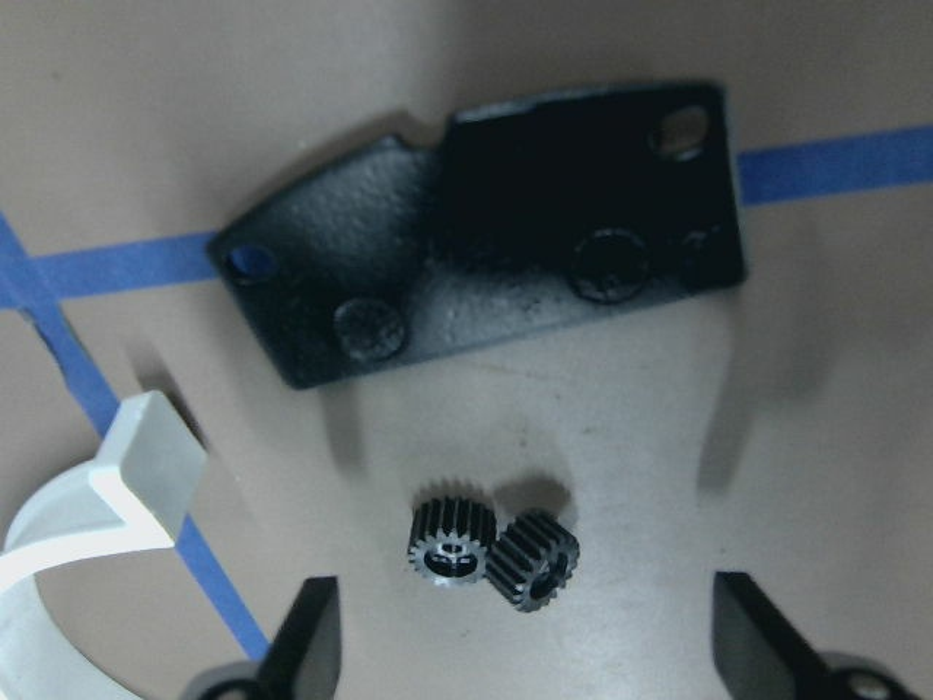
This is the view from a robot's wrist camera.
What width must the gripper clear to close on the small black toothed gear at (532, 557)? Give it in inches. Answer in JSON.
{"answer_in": 0.8}
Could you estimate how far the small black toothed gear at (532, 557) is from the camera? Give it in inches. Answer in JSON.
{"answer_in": 6.2}
